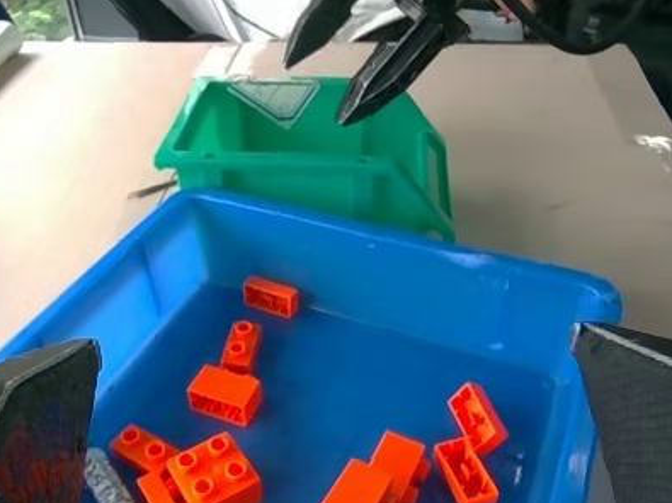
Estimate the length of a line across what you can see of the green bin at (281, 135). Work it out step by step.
Physical size ≈ 16.6 cm
Edge pixels: (178, 116), (446, 168)
Apparent size = √((446 - 178)² + (168 - 116)²) = 273 px
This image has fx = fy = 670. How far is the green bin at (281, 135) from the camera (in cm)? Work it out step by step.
Distance = focal length · physical size / apparent size = 670 · 16.6 / 273 = 40.7 cm
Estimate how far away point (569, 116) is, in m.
0.506
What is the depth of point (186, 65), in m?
0.624
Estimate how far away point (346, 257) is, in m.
0.325
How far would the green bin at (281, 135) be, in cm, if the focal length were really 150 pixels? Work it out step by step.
Distance = focal length · physical size / apparent size = 150 · 16.6 / 273 = 9.1 cm
